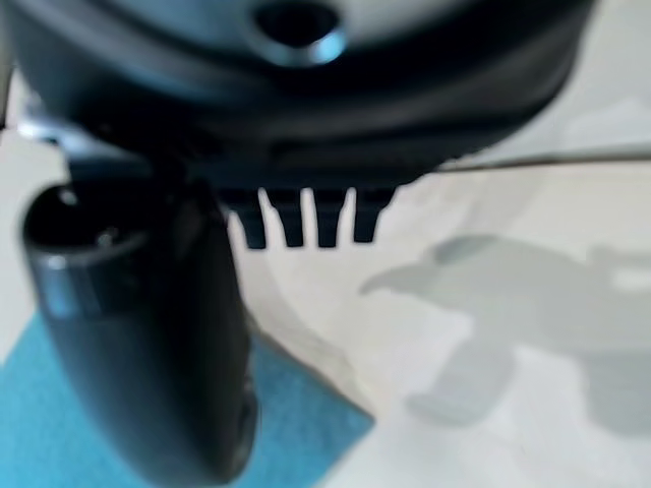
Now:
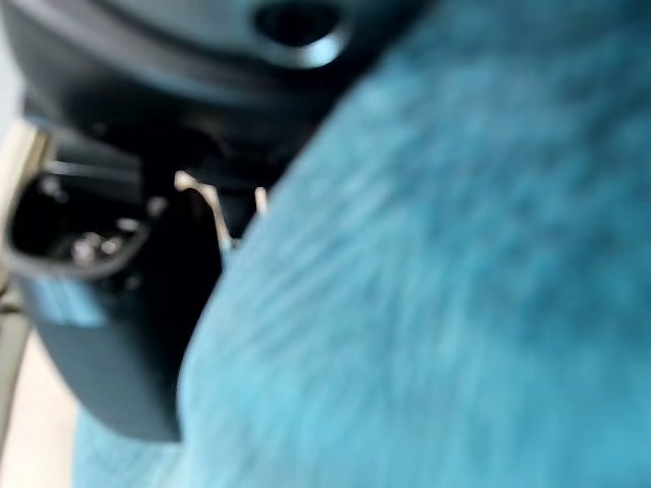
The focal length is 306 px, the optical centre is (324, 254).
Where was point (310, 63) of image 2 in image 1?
moved
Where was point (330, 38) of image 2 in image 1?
moved
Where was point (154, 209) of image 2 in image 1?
moved
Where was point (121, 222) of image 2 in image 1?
moved
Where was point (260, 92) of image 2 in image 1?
on the gripper
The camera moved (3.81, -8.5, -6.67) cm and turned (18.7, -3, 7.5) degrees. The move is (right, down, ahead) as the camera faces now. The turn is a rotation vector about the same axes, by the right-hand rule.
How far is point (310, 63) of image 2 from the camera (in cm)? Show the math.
Match in image 1: it moved, so can't triangulate
Depth ≈ 4.6 cm
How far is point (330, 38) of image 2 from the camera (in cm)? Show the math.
Match in image 1: it moved, so can't triangulate
Depth ≈ 4.4 cm
